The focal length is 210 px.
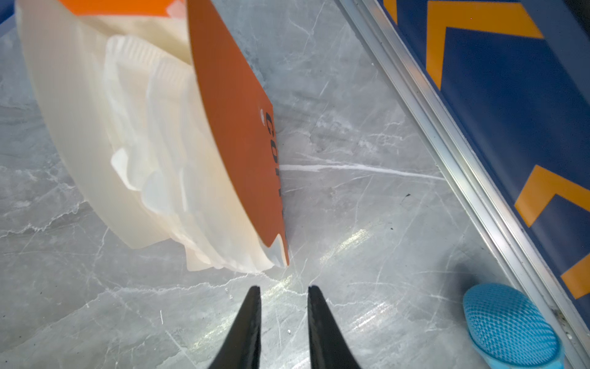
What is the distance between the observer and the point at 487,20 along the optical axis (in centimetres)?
15.7

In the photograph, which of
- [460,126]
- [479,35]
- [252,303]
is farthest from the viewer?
[460,126]

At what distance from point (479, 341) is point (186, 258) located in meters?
0.239

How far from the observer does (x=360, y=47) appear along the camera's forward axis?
18.6 cm

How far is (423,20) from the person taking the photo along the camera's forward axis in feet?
0.659

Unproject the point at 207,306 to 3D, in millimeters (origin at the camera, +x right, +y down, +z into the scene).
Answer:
(-73, 108, 187)

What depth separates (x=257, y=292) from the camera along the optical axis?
89 mm

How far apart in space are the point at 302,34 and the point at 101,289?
0.286 metres

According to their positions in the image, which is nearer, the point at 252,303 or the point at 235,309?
the point at 252,303

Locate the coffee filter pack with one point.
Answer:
(166,144)

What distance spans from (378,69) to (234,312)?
0.793ft

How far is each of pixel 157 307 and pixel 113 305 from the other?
4.2 cm

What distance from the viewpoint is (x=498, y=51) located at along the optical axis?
161 millimetres

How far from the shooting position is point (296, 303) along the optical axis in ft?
0.605

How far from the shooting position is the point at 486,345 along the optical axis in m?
0.148

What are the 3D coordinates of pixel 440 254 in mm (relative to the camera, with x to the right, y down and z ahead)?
(133, 62, 181)

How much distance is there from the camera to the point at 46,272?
0.193 m

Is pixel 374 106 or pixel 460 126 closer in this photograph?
pixel 374 106
